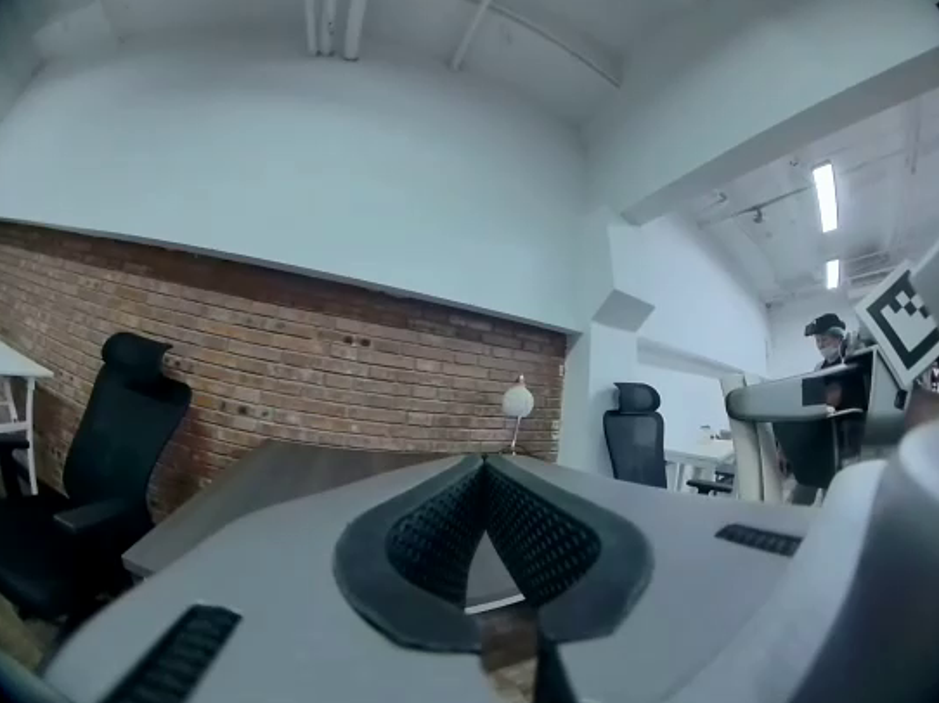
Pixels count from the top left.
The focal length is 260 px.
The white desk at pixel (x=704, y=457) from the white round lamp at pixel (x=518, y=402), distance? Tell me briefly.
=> Around 153.5 cm, point to point.
